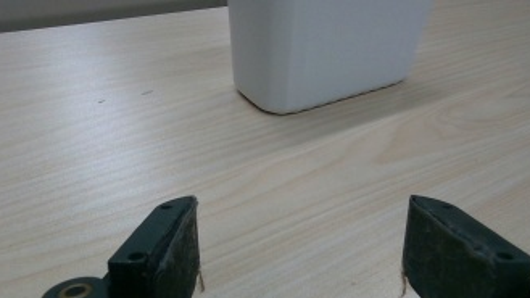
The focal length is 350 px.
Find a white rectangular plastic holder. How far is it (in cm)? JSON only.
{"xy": [322, 50], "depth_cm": 22.5}
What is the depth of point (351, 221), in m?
0.172
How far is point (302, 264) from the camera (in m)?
0.151
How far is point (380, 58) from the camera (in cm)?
25.8
